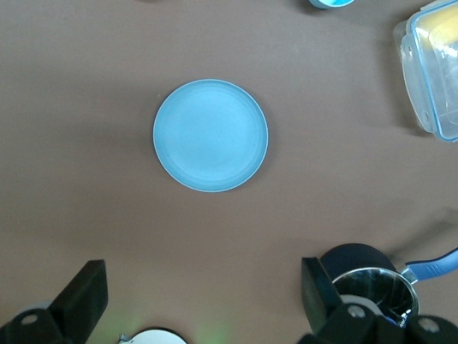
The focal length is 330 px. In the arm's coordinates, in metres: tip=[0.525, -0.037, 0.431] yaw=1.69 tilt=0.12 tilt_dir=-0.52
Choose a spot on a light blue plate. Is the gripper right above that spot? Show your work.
Light blue plate: at (211, 134)
Going straight down, the gripper lands at: (236, 123)
Gap right in the picture: about -0.046 m
Gap up in the picture: about -0.020 m
Picture right, in the arm's axes = (cos(yaw), sin(yaw)) = (cos(1.69), sin(1.69)) = (-0.119, 0.993)
Picture up, in the arm's axes = (-sin(yaw), cos(yaw)) = (-0.993, -0.119)
Move = gap right * picture right + gap up * picture up = -0.046 * (-0.119, 0.993) + (-0.020) * (-0.993, -0.119) = (0.025, -0.043) m
Goal = tip + move = (0.525, -0.037) + (0.025, -0.043) = (0.550, -0.080) m
Distance to move = sqrt(0.025^2 + (-0.043)^2) = 0.050 m
Lined up (within 0.02 m)? 0.050 >= 0.02, so no
